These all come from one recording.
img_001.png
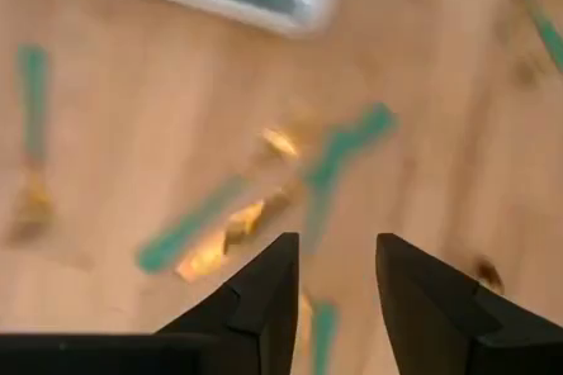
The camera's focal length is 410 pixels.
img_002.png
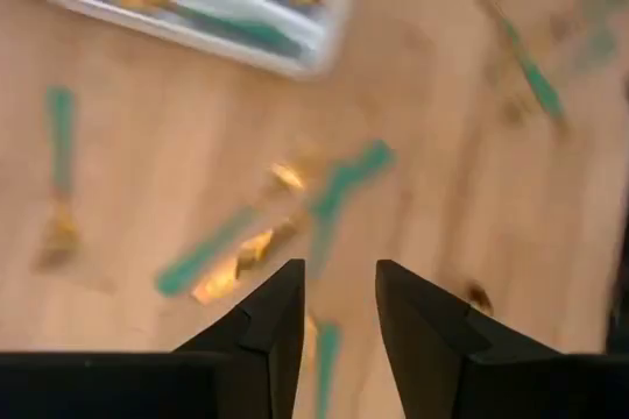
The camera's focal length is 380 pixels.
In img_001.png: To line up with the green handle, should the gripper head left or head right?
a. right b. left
b
